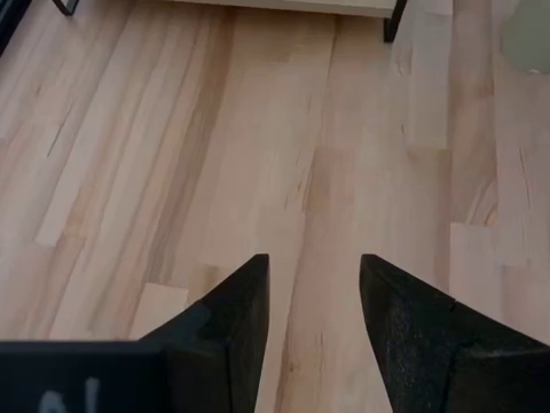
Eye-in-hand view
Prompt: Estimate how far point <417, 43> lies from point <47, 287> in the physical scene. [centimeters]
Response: 47.0 cm

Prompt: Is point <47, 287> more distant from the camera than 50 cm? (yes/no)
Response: no

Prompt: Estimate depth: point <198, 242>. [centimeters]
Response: 35.4 cm

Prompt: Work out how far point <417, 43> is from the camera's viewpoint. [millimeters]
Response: 431 mm

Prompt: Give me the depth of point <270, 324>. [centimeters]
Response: 32.4 cm

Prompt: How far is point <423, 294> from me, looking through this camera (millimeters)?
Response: 77 mm

